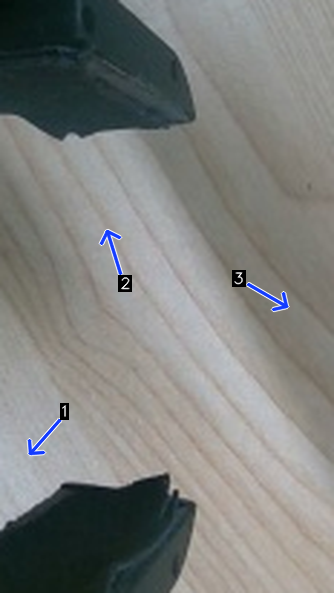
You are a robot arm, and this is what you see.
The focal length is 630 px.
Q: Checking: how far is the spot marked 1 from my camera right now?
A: 148 mm
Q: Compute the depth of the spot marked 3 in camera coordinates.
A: 162 mm
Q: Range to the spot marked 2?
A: 145 mm
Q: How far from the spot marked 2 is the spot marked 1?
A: 55 mm
